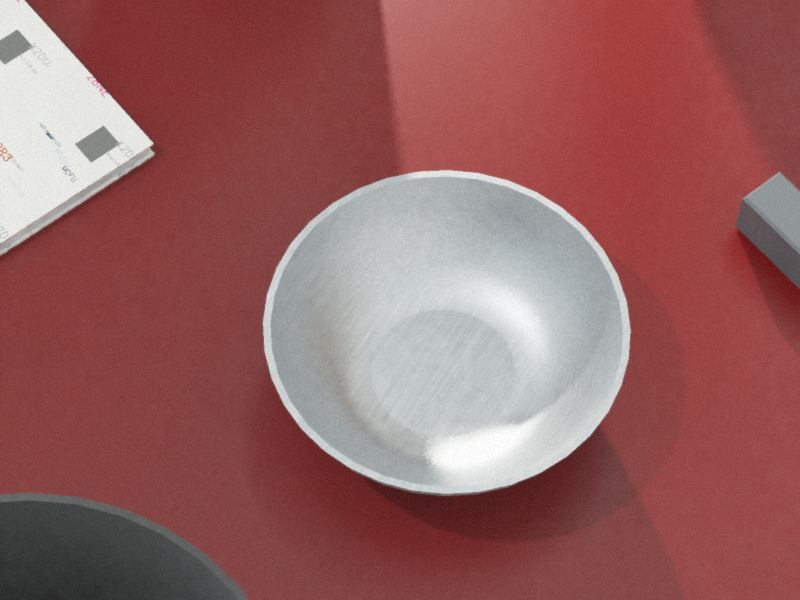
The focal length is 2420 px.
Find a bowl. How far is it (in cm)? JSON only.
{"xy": [446, 332], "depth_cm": 103.0}
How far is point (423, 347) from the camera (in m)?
1.026
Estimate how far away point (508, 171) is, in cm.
107.5
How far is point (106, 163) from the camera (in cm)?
106.2
